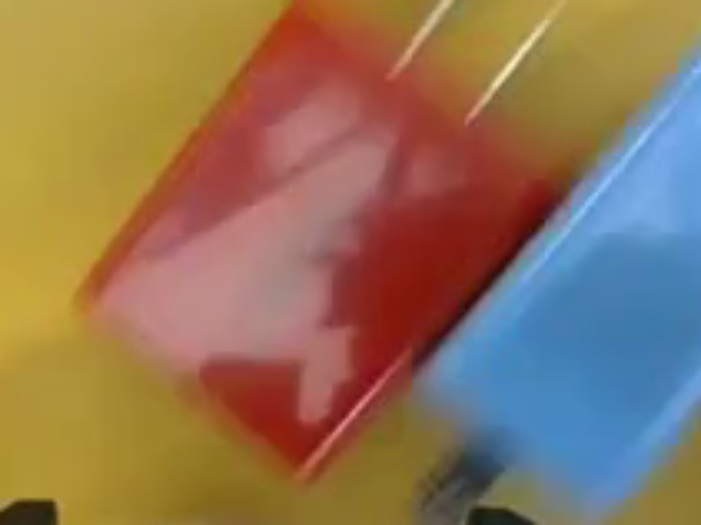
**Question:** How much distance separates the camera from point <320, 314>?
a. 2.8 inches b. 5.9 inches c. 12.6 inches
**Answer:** b. 5.9 inches

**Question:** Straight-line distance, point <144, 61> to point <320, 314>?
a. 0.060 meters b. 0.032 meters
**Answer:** a. 0.060 meters

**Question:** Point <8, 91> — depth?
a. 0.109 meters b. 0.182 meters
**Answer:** b. 0.182 meters

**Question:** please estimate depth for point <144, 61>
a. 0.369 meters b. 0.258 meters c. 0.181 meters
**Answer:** c. 0.181 meters

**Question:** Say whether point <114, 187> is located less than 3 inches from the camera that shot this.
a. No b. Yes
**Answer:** a. No

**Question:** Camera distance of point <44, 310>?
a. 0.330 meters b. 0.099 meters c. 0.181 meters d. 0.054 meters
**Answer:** c. 0.181 meters

